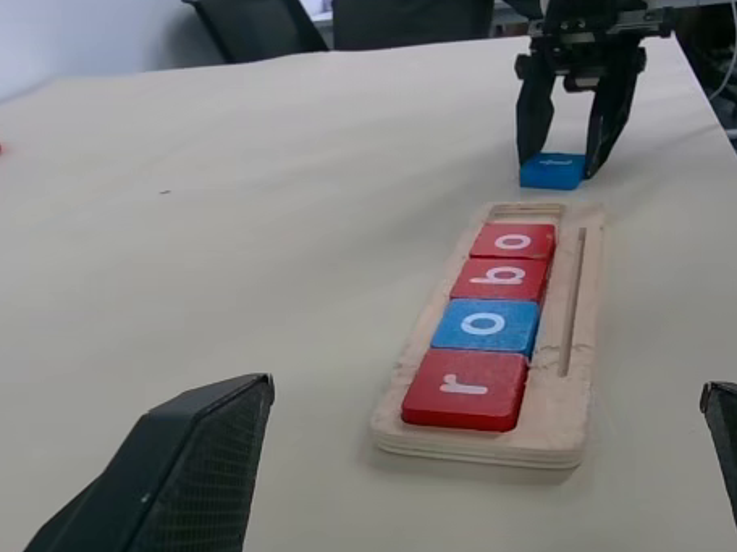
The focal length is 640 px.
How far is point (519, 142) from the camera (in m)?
0.339
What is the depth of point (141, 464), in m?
0.066
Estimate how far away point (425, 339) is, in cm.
20.4
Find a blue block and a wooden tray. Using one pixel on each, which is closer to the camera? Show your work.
Blue block: at (480, 325), depth ~ 20.1 cm
Wooden tray: at (548, 438), depth ~ 16.2 cm
Depths: 16.2 < 20.1
Closer: wooden tray
